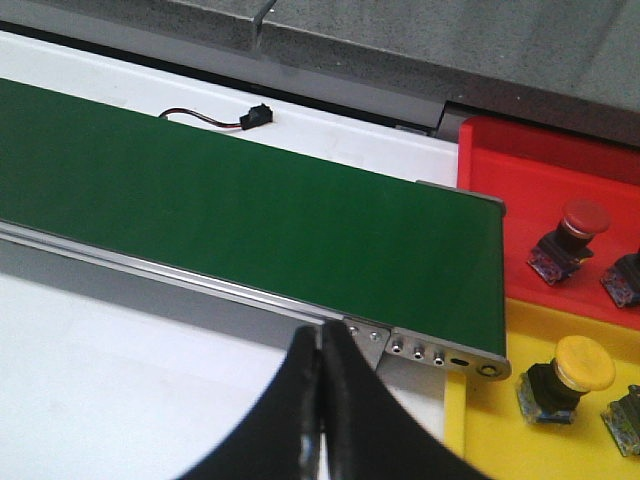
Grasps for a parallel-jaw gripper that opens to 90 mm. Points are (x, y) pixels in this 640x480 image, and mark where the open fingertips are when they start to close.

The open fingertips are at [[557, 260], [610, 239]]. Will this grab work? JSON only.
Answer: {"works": true}

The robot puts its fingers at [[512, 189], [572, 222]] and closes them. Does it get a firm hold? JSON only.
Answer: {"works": false, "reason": "finger_hits_object"}

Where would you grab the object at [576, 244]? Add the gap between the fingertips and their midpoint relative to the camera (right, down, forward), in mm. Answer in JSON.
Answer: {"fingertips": [[539, 218], [603, 256]], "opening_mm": 59, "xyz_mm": [221, 7, 433]}

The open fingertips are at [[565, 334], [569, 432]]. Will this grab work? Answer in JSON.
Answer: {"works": true}

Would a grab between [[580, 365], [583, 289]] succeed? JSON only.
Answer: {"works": false, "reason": "finger_hits_object"}

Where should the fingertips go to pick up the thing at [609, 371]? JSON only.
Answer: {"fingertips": [[530, 346], [603, 416]]}

